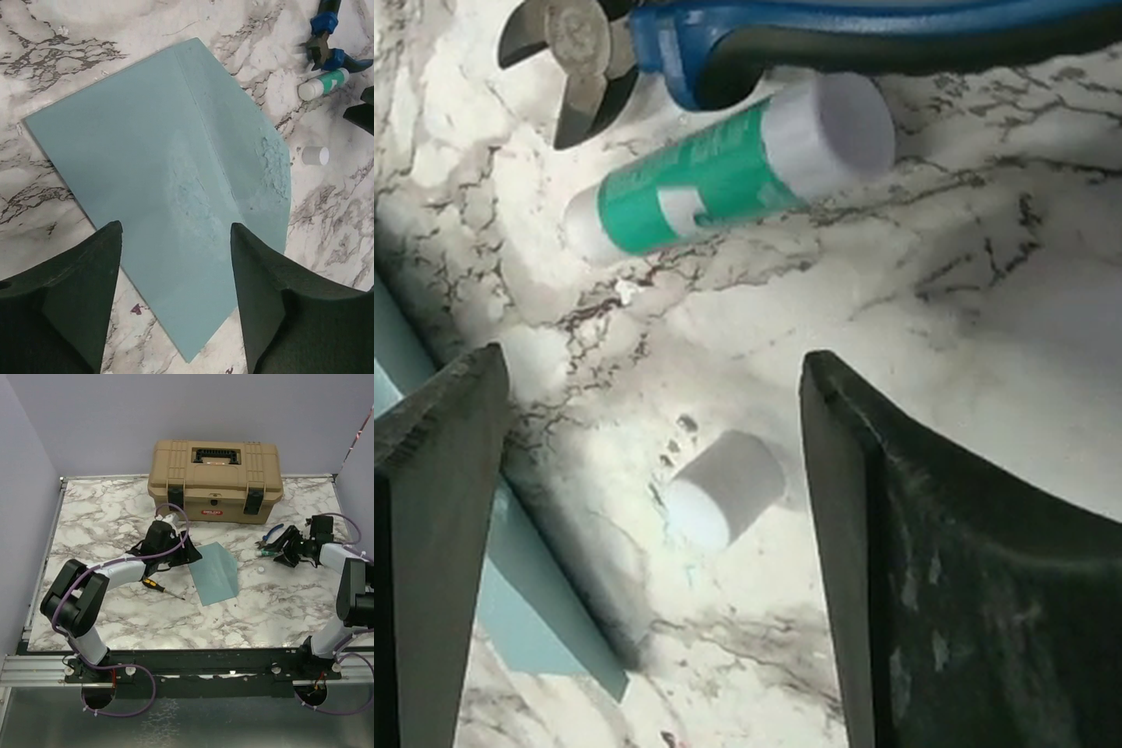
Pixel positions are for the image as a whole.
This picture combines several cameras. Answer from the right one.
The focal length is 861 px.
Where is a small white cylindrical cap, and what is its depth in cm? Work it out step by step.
Position in the image: (723, 488)
Endpoints: (674, 534), (771, 450)
Span in pixels = √((771 − 674)² + (534 − 450)²) = 128 px
Actual span ≈ 3.0 cm
Distance = focal length × actual span ÷ span in pixels = 861 × 3.0 ÷ 128 = 20.2 cm
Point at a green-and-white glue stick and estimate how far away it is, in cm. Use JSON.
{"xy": [734, 164], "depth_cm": 14.2}
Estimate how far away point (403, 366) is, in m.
0.26
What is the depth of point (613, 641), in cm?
29.9
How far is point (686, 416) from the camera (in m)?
0.21
